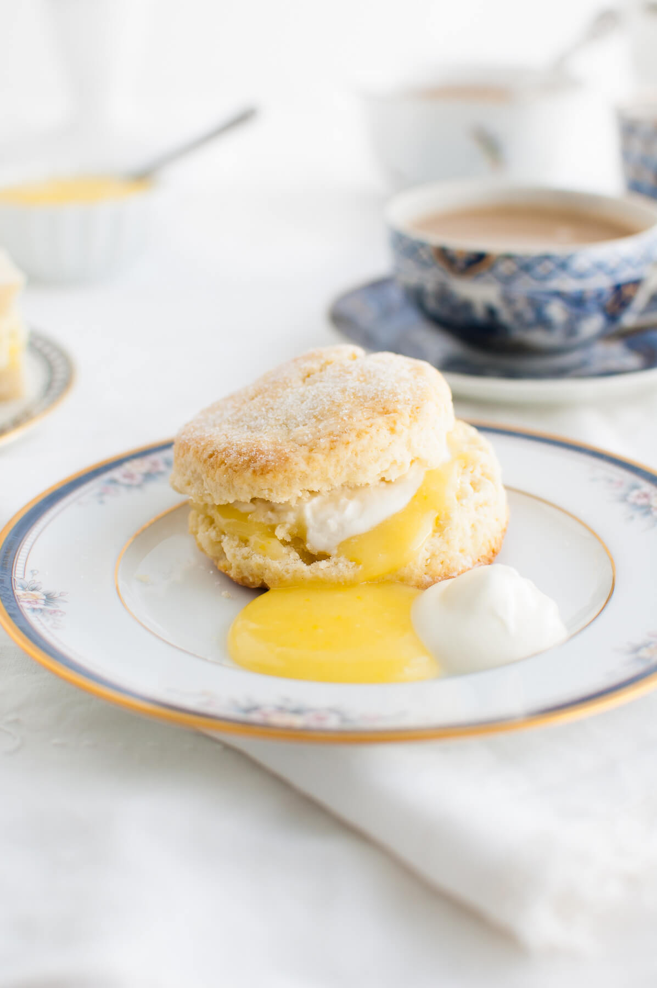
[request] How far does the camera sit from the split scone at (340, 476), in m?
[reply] 0.297 m, roughly.
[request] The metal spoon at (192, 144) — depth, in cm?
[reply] Depth: 56.8 cm.
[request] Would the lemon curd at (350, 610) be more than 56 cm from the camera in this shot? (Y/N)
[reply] N
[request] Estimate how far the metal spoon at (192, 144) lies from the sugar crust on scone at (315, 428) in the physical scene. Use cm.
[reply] My estimate is 29.8 cm.
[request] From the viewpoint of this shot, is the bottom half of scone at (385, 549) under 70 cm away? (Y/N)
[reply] Y
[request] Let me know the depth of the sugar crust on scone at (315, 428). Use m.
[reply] Its depth is about 0.302 m.
